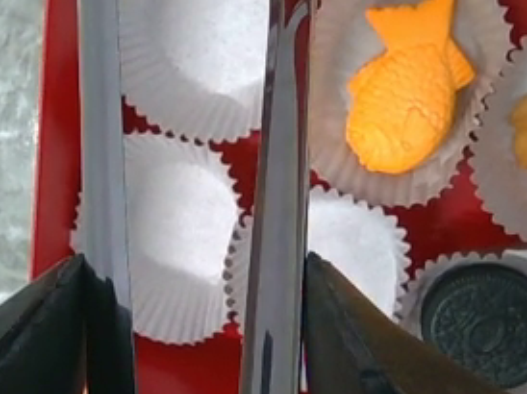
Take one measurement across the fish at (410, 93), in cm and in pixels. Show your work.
True span: about 5.5 cm
Edges: (406, 172), (415, 4)
Span in pixels = sqrt((415 - 406)^2 + (172 - 4)^2) = 168 px
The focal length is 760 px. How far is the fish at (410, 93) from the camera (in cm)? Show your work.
Depth = focal length * true span / span in pixels = 760 * 5.5 / 168 = 24.9 cm
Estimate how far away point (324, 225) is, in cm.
27.4
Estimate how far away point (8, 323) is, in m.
0.105
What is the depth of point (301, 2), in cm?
15.8
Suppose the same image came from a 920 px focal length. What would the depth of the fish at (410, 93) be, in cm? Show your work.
Depth = focal length * true span / span in pixels = 920 * 5.5 / 168 = 30.1 cm
